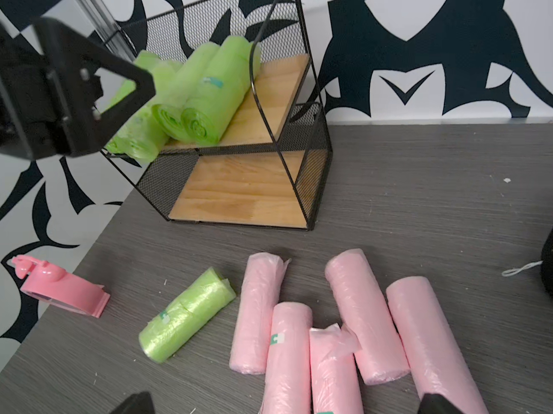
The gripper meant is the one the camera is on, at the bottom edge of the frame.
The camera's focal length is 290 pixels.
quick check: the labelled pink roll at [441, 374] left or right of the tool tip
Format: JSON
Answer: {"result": "right"}
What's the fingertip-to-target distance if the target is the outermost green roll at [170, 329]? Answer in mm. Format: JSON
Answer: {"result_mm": 335}
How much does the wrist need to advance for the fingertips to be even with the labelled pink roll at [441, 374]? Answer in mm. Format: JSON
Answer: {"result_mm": 122}
